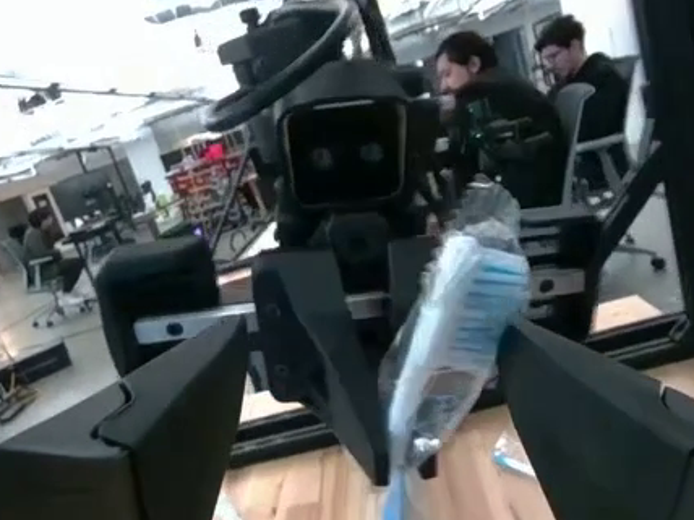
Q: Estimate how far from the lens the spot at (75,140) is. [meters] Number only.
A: 4.949
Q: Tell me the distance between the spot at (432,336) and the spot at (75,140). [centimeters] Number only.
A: 564.1
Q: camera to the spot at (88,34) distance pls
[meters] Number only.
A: 4.603
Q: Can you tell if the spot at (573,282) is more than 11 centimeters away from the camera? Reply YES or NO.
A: YES
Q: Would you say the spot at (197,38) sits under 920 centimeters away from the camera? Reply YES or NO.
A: YES
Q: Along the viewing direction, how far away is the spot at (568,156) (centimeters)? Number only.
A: 152.6
